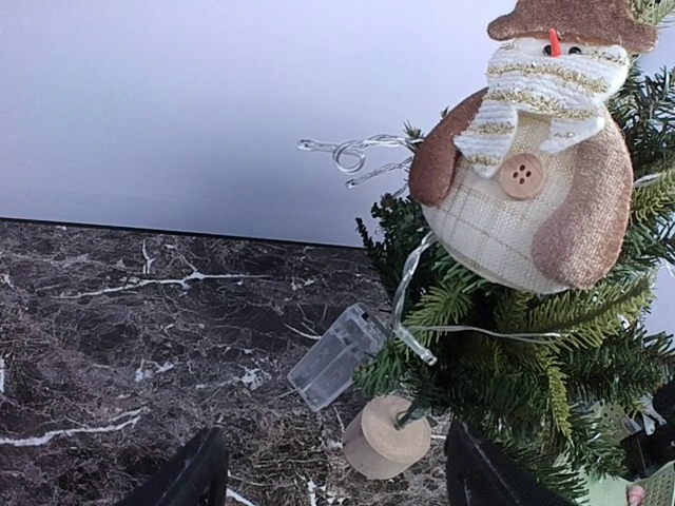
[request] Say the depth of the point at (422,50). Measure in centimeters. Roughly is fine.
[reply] 48 centimeters
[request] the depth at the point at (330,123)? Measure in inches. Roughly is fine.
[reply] 20 inches
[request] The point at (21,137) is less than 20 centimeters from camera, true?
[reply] No
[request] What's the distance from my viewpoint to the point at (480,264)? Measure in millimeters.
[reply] 107 millimeters
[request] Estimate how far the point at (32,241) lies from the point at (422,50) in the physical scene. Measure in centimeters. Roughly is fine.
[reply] 62 centimeters
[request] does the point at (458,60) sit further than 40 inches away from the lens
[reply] No
